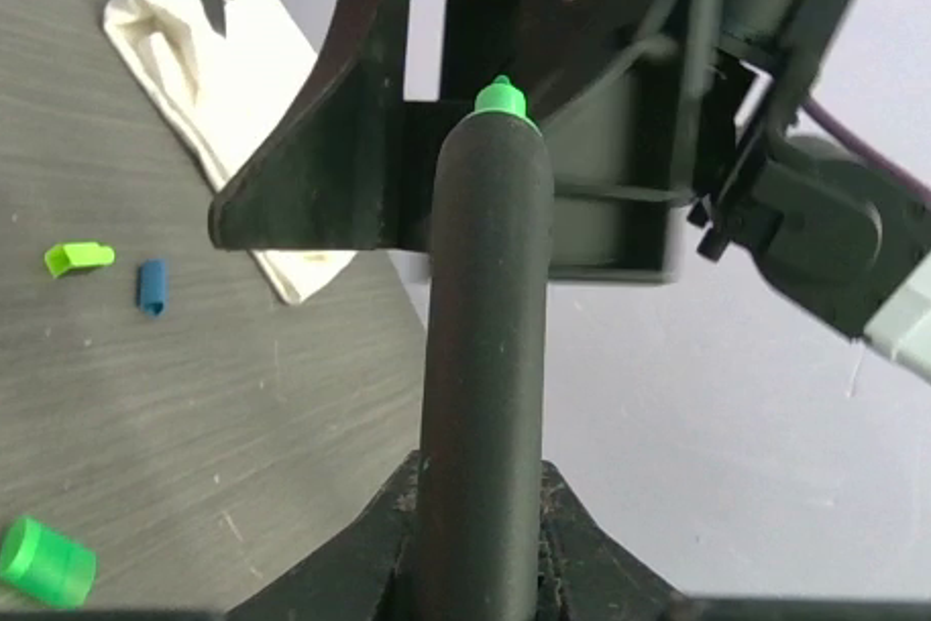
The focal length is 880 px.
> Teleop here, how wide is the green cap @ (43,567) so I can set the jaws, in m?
0.023 metres wide.
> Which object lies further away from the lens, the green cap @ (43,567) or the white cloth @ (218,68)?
Farther: the white cloth
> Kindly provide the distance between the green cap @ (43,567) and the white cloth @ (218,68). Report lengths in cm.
About 37.9 centimetres.
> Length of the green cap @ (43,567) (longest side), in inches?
I make the green cap @ (43,567) about 1.4 inches.
